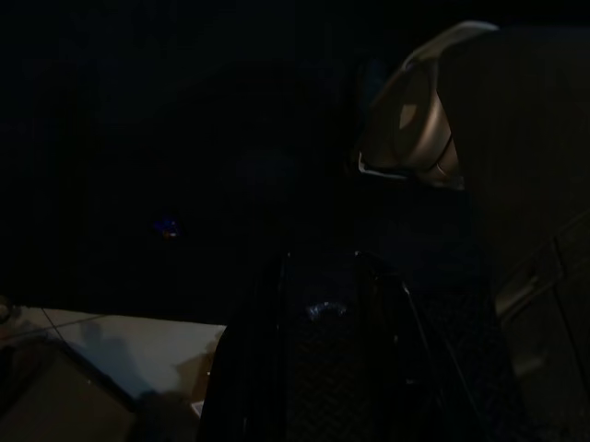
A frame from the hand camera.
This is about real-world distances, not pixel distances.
How far is it from the spot at pixel (65, 329) over to the spot at pixel (157, 424)? Reply in plain English.
I get 0.305m.
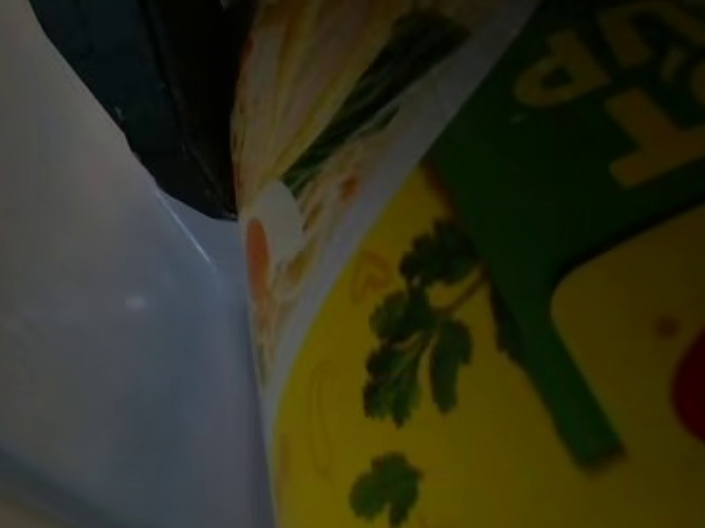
How far is it from the spot at pixel (458, 388) over to the spot at pixel (485, 354)? Reply in plain English.
I get 0.004m.
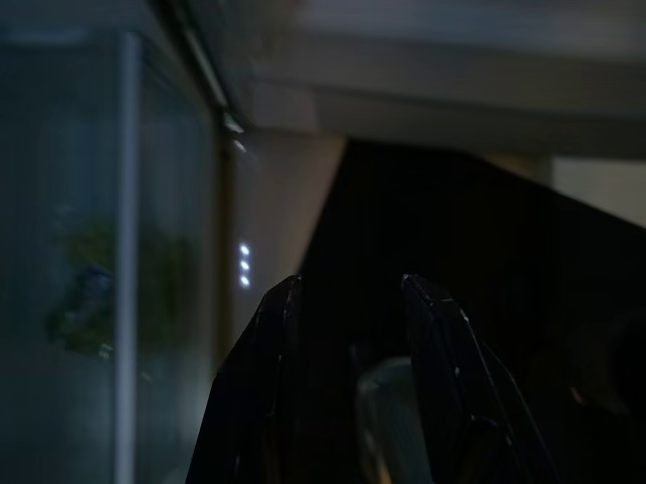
How far is it from the spot at pixel (182, 19) over to the spot at pixel (267, 354)? Reply in plain English.
I get 0.363m.
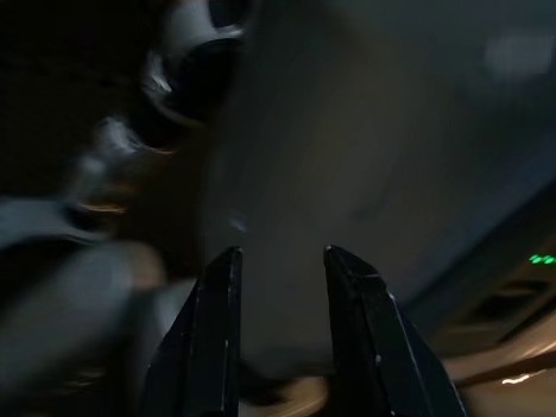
How far is it from the spot at pixel (414, 412) over to the spot at pixel (403, 354)? Reply in plain English.
I get 0.010m.
